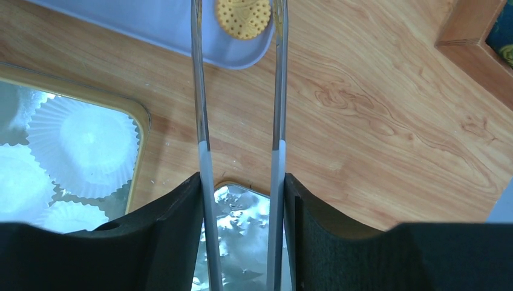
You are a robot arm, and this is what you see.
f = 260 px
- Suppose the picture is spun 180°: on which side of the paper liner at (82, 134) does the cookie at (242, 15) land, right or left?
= left
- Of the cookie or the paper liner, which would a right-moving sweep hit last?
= the cookie
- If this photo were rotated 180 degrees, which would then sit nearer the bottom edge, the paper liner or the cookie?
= the cookie
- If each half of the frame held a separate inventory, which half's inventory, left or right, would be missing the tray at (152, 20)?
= right
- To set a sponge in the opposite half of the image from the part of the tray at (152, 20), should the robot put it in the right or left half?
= right
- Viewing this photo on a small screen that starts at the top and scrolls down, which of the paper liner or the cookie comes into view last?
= the paper liner
